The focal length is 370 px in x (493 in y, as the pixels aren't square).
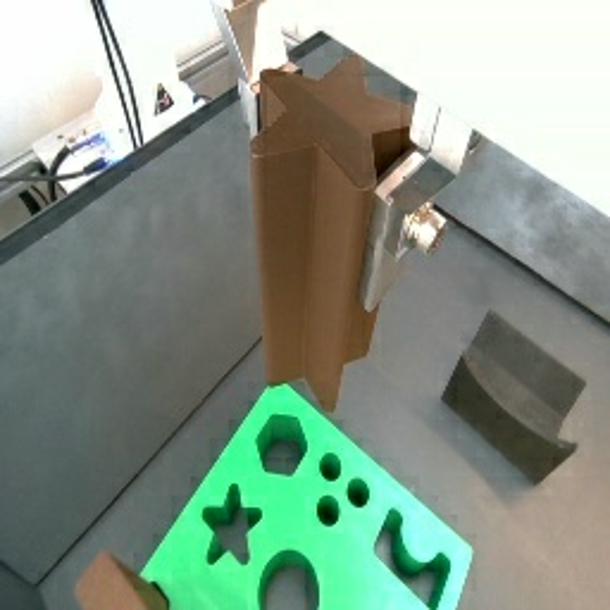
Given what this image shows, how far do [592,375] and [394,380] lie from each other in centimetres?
25.4

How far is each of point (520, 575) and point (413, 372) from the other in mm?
190

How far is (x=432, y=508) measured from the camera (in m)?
0.40

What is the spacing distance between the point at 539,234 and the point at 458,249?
0.359ft

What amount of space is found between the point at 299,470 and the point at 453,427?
0.20 m

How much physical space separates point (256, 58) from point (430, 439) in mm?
393

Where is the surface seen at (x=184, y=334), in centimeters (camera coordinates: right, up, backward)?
(-13.3, -2.4, -44.0)

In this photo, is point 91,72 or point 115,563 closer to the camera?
point 115,563

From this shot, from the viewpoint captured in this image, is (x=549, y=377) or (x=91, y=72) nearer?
(x=549, y=377)

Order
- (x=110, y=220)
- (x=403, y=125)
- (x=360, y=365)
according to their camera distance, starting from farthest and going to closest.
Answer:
(x=360, y=365)
(x=110, y=220)
(x=403, y=125)

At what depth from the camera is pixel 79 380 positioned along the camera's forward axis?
381mm

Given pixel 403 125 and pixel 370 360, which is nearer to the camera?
pixel 403 125

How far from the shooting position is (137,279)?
411 mm

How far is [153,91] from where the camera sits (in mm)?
549

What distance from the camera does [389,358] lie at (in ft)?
1.59

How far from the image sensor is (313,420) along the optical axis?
15.41 inches

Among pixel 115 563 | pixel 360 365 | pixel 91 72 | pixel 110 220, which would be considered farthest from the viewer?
pixel 91 72

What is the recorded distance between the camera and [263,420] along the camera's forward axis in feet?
1.29

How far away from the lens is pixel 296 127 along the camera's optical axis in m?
0.12

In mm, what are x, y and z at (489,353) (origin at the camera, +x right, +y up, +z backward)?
(245, -44, -474)

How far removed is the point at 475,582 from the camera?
36.5cm

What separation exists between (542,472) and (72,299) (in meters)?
0.51

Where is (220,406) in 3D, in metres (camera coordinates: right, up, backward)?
(-0.094, -0.090, -0.456)
